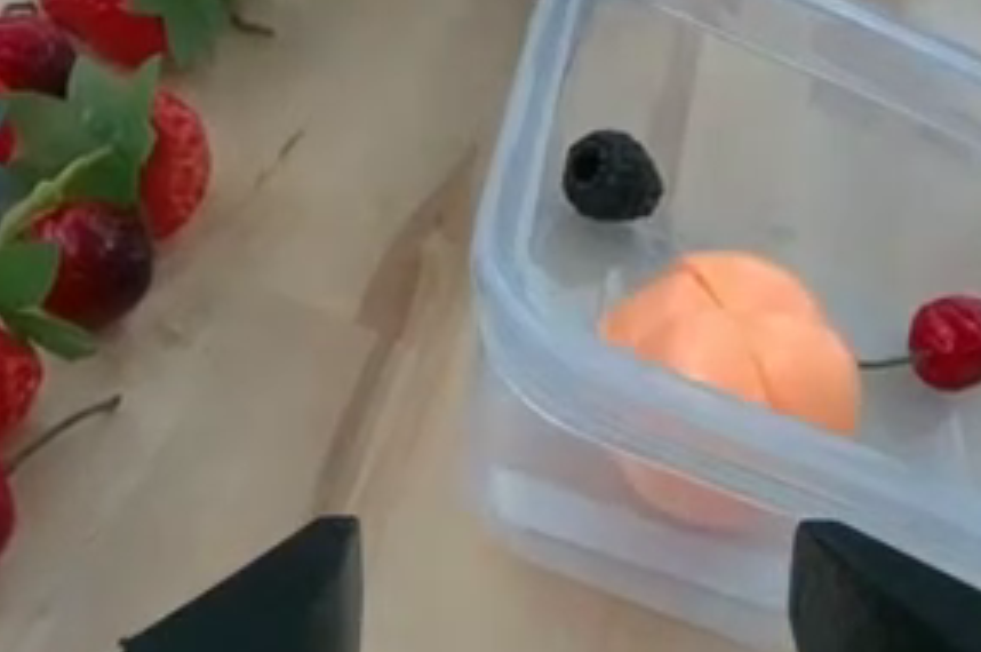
1. Moving the red cherry @ (958, 341) only sideways to close the gap with the dark berry, does it go right or left?
left
2. Is it accurate to tell a viewer of this photo that the dark berry sits on the left side of the red cherry @ (958, 341)?
yes
